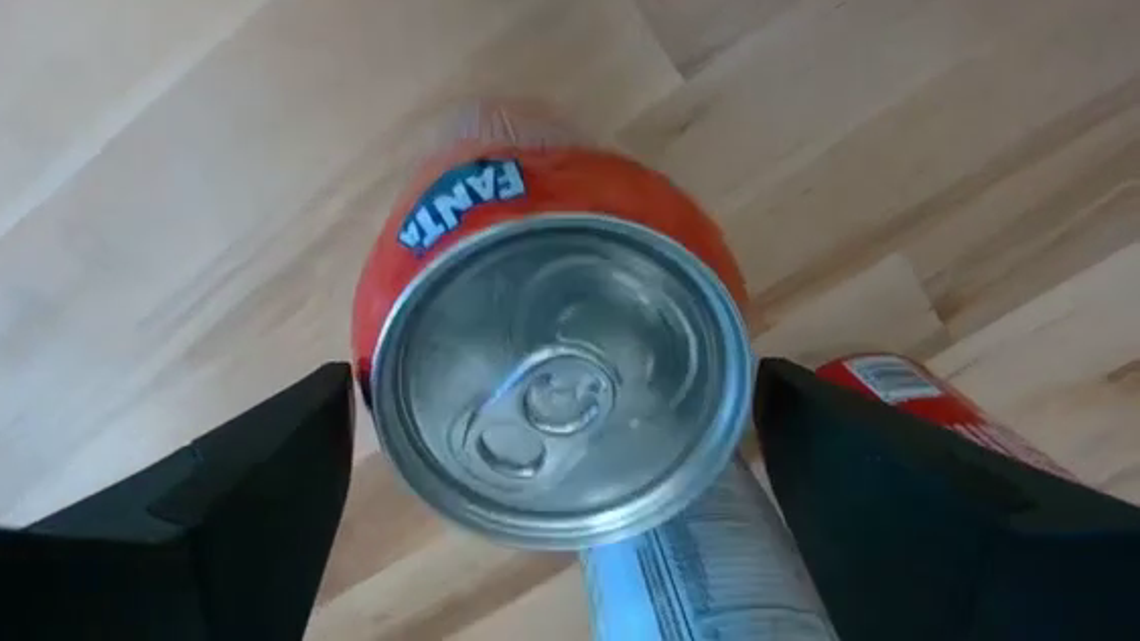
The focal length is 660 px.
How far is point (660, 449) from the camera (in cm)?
9.8
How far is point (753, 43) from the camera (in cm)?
19.3
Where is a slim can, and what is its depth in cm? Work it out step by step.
Position in the image: (552, 349)
Opposite edges: (376, 245), (733, 447)
Size in the image = sqrt((733 - 376)^2 + (447 - 245)^2) = 410 px
Physical size: about 6.2 cm
Depth = focal length * physical size / size in the image = 660 * 6.2 / 410 = 10.0 cm
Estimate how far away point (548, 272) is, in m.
0.092
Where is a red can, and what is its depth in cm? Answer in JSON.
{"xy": [885, 376], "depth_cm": 20.9}
